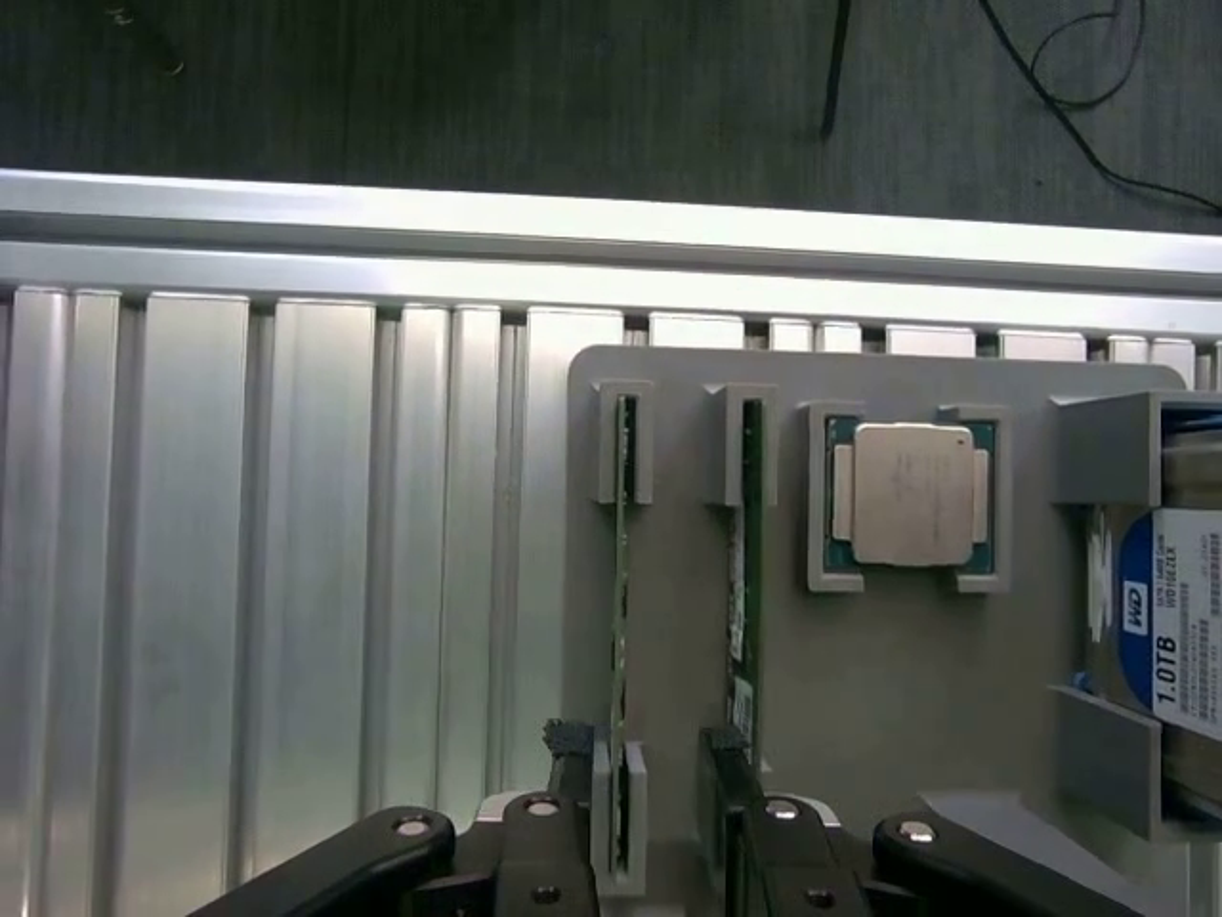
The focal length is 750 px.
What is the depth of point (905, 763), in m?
0.239
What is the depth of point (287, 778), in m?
0.233
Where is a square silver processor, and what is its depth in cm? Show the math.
Location: (913, 469)
Opposite edges: (913, 425), (913, 566)
Apparent span = 566 - 425 = 141 px
Physical span: about 4.3 cm
Depth = focal length * physical span / apparent span = 750 * 4.3 / 141 = 22.9 cm
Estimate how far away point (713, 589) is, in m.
0.235
